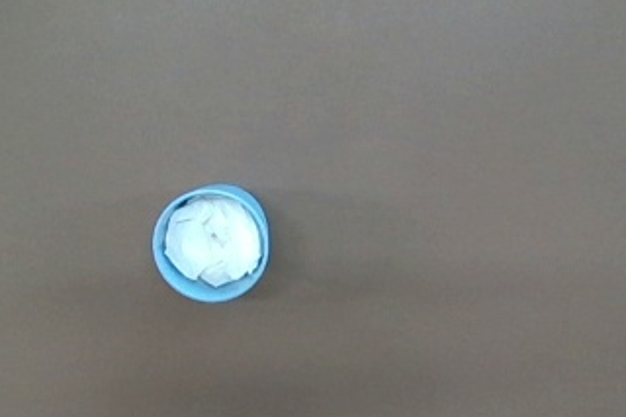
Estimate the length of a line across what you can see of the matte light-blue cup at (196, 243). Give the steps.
Actual size ≈ 8.1 cm
Edge pixels: (153, 243), (268, 243)
Apparent size = 268 − 153 = 115 px
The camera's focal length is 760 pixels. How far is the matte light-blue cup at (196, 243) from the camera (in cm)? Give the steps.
Distance = focal length × actual size ÷ apparent size = 760 × 8.1 ÷ 115 = 53.5 cm
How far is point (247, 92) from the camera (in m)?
0.594
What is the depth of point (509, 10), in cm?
58.0
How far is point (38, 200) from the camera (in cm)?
61.3
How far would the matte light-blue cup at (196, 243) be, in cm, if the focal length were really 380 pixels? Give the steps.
Distance = focal length × actual size ÷ apparent size = 380 × 8.1 ÷ 115 = 26.8 cm
